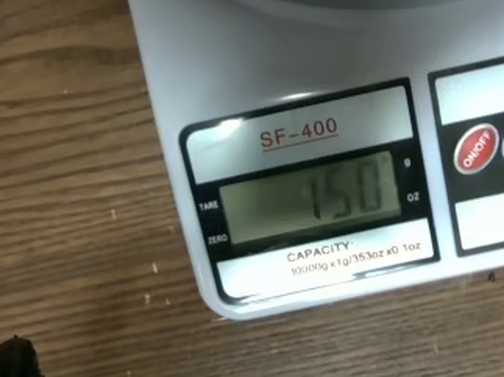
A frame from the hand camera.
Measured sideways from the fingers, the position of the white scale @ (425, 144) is 1.6 inches to the right.
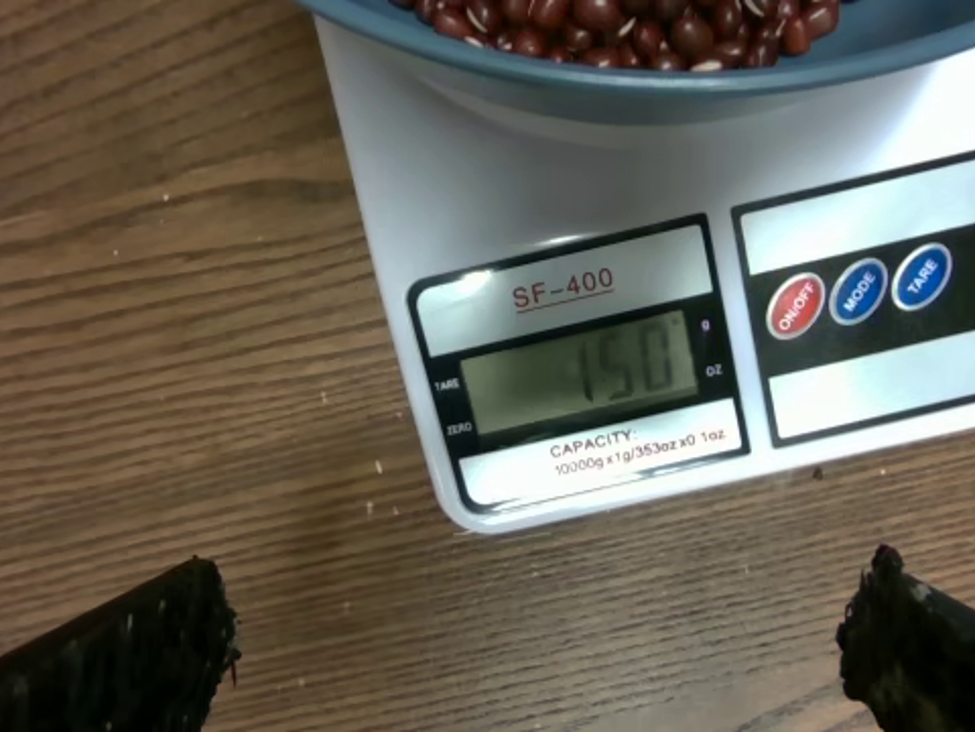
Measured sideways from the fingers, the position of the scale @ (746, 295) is 1.7 inches to the right.
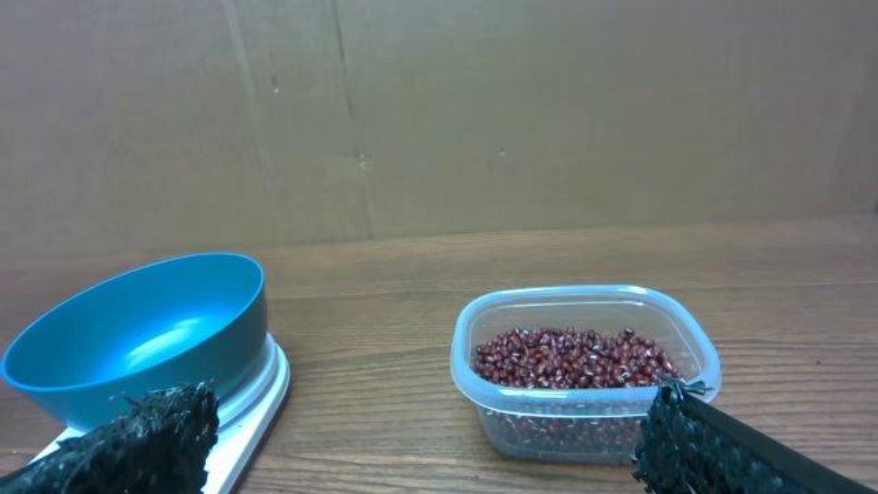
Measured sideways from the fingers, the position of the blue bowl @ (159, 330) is 9.6 inches to the left.
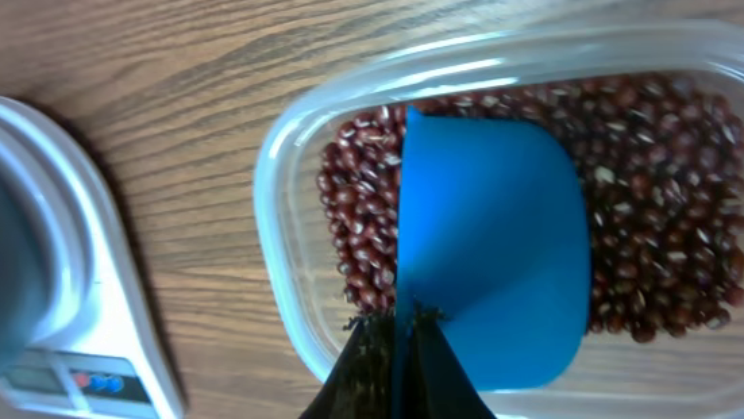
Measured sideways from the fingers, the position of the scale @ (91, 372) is 8.1 inches to the left.
